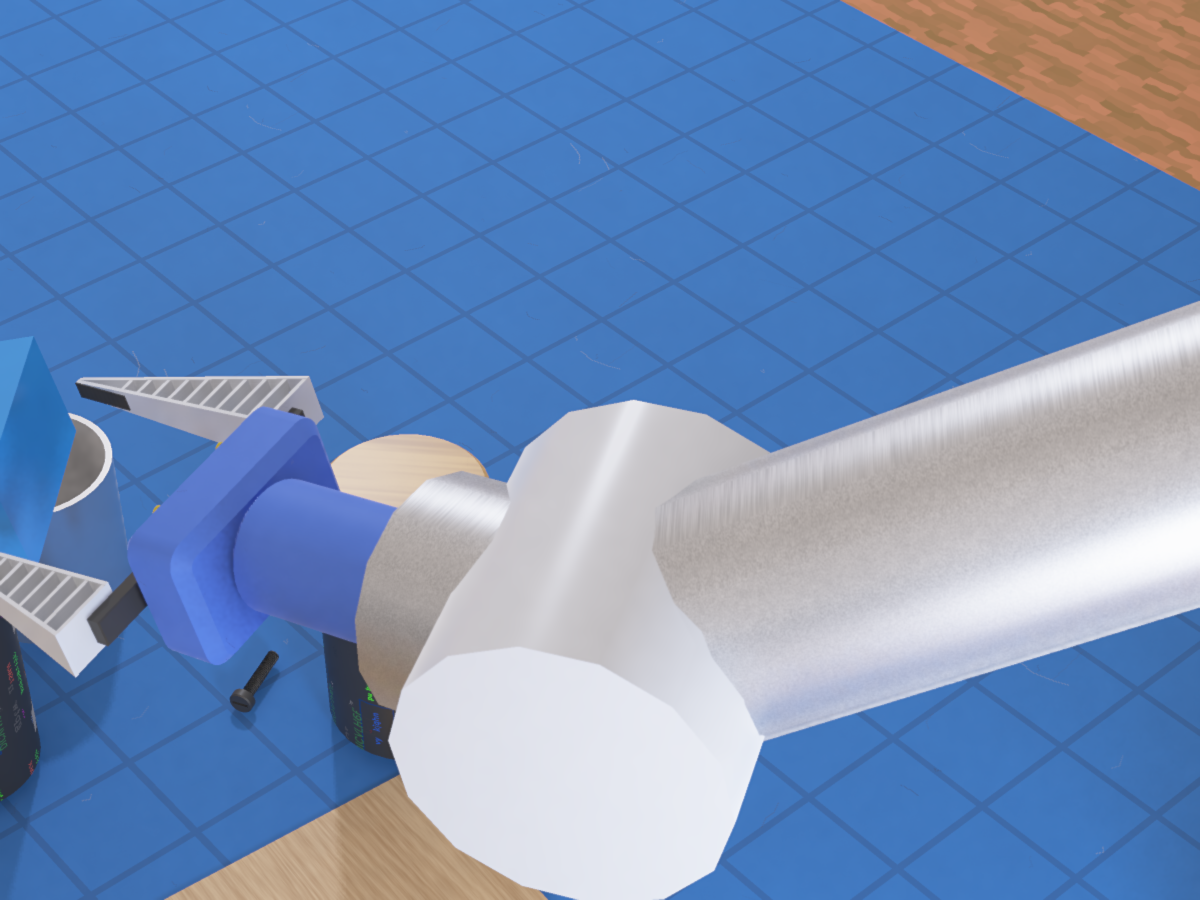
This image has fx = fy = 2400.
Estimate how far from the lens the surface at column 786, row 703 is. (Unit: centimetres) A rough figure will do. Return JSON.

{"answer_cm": 69}

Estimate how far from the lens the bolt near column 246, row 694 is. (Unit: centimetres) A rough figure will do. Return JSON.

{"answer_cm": 110}

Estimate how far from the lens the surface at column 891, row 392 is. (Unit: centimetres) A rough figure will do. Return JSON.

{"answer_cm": 129}

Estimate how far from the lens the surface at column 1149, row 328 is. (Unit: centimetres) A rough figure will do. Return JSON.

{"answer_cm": 66}

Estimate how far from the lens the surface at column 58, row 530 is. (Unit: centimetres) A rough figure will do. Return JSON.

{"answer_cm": 110}

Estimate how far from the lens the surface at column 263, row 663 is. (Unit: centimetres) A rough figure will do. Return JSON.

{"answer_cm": 112}

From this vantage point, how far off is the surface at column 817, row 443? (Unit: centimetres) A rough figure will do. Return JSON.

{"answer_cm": 70}

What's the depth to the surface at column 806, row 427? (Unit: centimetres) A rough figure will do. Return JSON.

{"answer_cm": 126}

